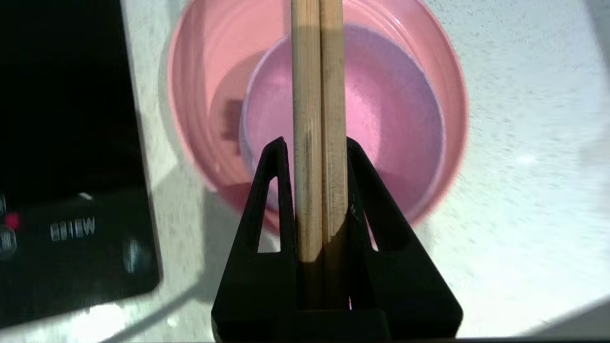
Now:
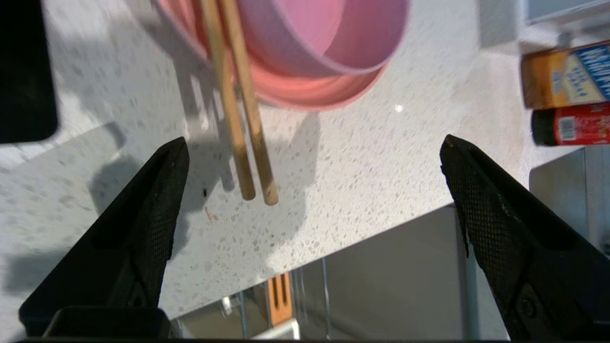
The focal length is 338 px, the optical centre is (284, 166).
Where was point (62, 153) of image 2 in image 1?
[164, 294]
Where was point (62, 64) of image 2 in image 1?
[163, 222]
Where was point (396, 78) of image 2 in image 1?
[492, 160]
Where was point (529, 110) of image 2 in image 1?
out of view
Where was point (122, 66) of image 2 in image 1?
[206, 214]
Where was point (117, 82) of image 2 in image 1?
[203, 228]
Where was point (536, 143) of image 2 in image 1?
out of view
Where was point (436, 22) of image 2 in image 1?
[542, 84]
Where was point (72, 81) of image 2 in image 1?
[170, 235]
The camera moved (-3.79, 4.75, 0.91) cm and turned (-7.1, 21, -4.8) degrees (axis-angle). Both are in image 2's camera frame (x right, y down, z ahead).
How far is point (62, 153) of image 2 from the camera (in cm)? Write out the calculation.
In image 1: (164, 294)
Lens distortion: small
Without the rotation = (164, 294) rotated by (7.1, -21, 4.8) degrees = (-7, 254)
Shift in y = 254 - 153 = 101 px
Pixels from centre = 254 - 166 = 88 px
Depth = (focal length * move down - pixels from centre * move ahead) / shift = (338 * 4.75 - 88 * 0.91) / 101 = (1605.5 - 80.08) / 101 = 1525.42 / 101 = 15.1 cm
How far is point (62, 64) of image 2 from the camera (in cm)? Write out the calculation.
In image 1: (163, 222)
Lens distortion: small
Without the rotation = (163, 222) rotated by (7.1, -21, 4.8) degrees = (-8, 169)
Shift in y = 169 - 64 = 105 px
Pixels from centre = 169 - 166 = 3 px
Depth = (focal length * move down - pixels from centre * move ahead) / shift = (338 * 4.75 - 3 * 0.91) / 105 = (1605.5 - 2.73) / 105 = 1602.77 / 105 = 15.3 cm
